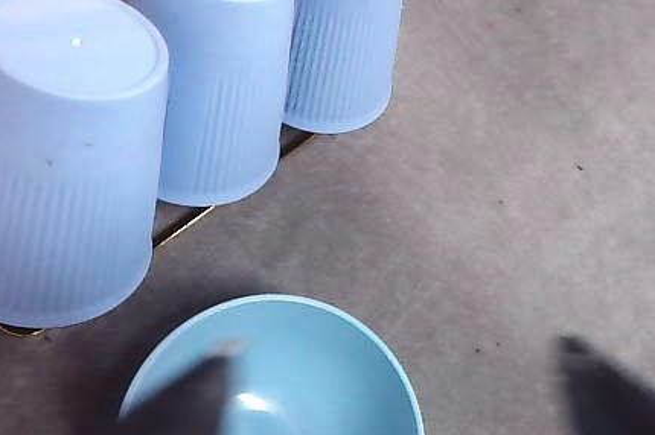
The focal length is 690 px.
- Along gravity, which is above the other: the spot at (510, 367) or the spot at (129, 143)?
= spot at (129, 143)
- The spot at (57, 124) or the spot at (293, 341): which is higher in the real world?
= spot at (57, 124)
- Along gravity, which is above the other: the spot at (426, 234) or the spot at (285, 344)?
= spot at (285, 344)
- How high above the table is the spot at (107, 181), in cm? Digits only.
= 11.6
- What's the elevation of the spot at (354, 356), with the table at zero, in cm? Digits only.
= 4.5
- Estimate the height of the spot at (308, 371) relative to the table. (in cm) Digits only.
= 2.6
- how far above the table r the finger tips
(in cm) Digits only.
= 22.3
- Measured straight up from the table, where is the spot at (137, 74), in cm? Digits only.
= 14.8
